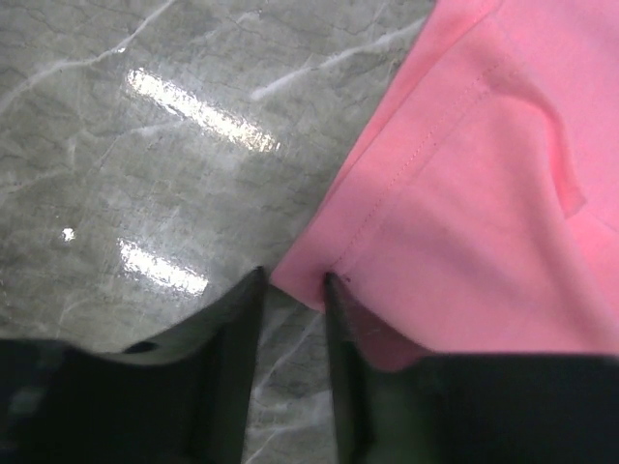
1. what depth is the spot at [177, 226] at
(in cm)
about 14.7cm
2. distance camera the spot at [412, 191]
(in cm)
about 15.0cm
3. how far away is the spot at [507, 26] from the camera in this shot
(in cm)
about 14.4cm
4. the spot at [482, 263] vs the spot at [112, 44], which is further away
the spot at [482, 263]
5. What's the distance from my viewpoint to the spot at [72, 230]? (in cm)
about 14.3cm
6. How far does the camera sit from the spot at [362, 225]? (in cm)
about 15.1cm
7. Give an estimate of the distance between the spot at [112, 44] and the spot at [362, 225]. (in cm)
about 11.4cm
